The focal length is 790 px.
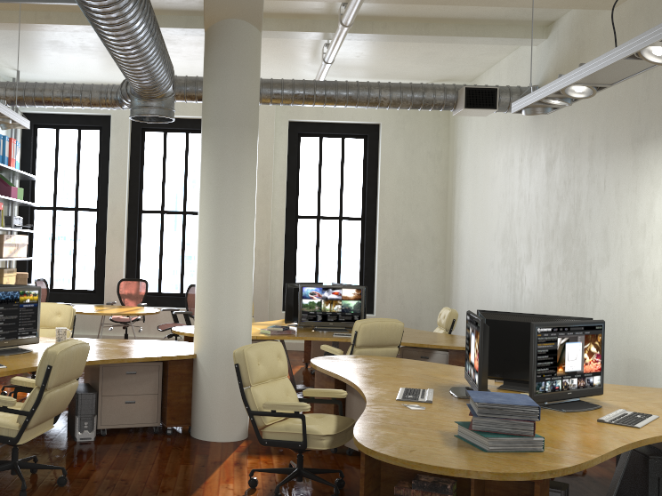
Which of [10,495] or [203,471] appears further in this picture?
[203,471]

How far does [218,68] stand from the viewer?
6870 millimetres

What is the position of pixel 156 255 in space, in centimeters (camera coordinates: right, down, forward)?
(-446, 20, 1977)

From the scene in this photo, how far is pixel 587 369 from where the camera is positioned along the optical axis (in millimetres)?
5506

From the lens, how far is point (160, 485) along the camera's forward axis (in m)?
5.47

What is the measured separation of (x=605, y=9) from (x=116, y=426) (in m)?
6.09

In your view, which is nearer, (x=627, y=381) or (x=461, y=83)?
(x=627, y=381)

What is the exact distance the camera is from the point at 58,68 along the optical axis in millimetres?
11855

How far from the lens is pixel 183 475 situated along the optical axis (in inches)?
227

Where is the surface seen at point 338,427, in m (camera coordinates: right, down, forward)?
(0.04, 1.22, 5.47)

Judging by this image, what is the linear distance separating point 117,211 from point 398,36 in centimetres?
606

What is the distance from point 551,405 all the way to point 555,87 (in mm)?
2234

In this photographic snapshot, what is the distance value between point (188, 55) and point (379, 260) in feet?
16.1

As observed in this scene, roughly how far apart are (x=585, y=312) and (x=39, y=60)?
27.2 feet

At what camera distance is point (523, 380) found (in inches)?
233

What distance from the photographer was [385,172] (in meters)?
13.8

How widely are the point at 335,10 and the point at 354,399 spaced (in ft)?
15.1

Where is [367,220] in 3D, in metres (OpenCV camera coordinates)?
(0.62, -0.49, 13.91)

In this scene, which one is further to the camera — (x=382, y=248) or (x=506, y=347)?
(x=382, y=248)

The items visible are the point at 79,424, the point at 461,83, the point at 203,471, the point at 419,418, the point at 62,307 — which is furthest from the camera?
the point at 461,83

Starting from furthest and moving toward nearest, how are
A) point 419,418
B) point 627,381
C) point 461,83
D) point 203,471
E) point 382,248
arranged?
point 382,248, point 461,83, point 627,381, point 203,471, point 419,418

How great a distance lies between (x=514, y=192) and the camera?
10.6 m

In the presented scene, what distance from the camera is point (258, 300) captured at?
522 inches
